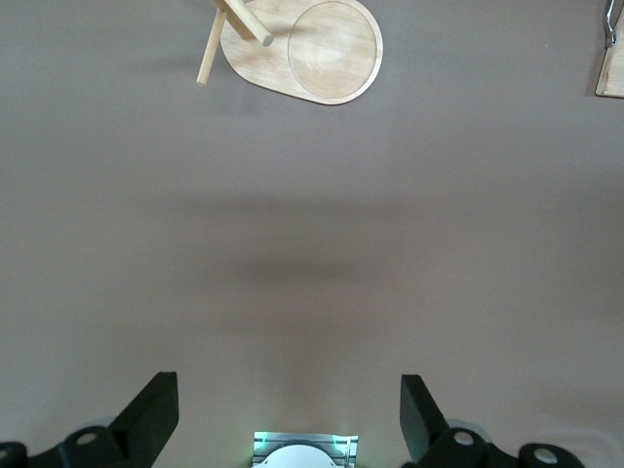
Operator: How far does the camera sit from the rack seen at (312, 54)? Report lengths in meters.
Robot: 0.497
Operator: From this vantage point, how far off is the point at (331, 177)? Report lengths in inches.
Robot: 21.9
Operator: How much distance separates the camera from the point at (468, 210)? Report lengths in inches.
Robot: 22.6
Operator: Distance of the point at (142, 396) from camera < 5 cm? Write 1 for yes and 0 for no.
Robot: 0
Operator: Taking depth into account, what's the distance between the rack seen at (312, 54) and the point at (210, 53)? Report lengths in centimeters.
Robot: 17.1
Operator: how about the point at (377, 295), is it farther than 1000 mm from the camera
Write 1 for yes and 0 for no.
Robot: 0
